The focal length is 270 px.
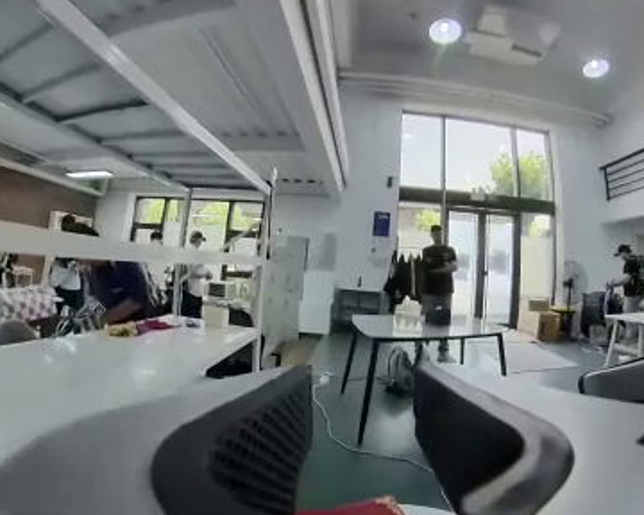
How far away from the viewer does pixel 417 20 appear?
3.235 meters

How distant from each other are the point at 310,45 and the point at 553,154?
228.27 inches

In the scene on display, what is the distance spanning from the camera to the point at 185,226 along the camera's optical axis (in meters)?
1.690

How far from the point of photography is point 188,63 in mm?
1744

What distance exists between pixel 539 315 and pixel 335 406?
3.910 meters

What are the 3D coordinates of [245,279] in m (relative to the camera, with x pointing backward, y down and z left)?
(-4.935, 0.416, 1.391)

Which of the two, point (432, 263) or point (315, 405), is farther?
point (432, 263)

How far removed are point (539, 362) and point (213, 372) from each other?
11.914ft

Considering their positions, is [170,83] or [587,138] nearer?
[170,83]

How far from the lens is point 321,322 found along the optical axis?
4.462 meters

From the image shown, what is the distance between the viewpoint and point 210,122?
2.752 metres

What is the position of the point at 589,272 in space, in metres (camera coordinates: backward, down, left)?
(-3.897, 0.437, -5.309)

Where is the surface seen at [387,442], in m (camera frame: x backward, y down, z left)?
(-1.596, 1.248, -0.399)

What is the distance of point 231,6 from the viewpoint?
1.047m

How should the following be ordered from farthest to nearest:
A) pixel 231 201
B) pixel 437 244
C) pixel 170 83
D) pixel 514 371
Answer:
pixel 231 201
pixel 437 244
pixel 514 371
pixel 170 83

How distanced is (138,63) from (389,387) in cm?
355.2

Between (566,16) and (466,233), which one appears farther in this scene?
(466,233)

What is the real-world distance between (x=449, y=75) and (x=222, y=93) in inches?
170.51

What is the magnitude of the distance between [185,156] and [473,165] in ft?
17.490

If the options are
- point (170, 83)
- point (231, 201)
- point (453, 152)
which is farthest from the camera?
point (231, 201)

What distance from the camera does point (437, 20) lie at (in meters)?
3.053

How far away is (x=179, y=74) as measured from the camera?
1873 mm

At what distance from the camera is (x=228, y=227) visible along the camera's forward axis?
18.155ft
